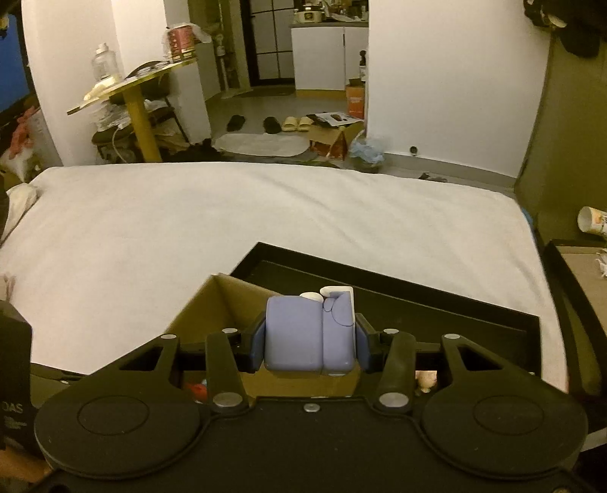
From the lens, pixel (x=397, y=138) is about 4.6 feet away.
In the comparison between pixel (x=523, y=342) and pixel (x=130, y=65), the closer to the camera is pixel (x=523, y=342).
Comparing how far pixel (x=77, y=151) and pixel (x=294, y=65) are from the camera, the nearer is pixel (x=77, y=151).
